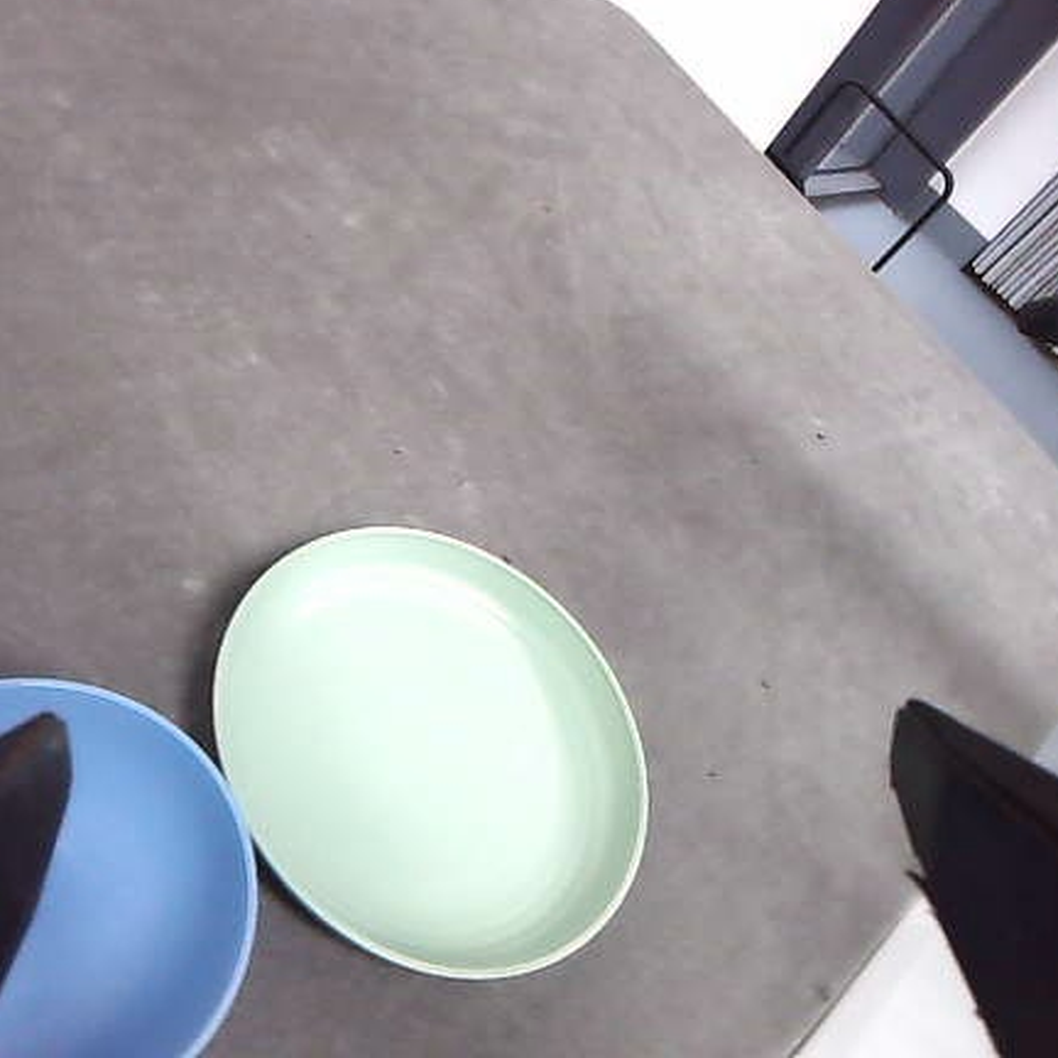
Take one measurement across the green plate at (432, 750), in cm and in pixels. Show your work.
Physical size ≈ 19.8 cm
Opposite edges: (324, 536), (538, 965)
Size in the image = sqrt((538 - 324)^2 + (965 - 536)^2) = 479 px
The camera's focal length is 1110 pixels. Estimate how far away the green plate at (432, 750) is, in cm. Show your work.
Distance = focal length * physical size / size in the image = 1110 * 19.8 / 479 = 45.9 cm
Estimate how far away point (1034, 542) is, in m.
0.885
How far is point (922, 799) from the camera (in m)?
0.114
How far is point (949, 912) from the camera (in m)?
0.109
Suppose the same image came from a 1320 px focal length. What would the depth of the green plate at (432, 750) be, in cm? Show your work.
Distance = focal length * physical size / size in the image = 1320 * 19.8 / 479 = 54.6 cm
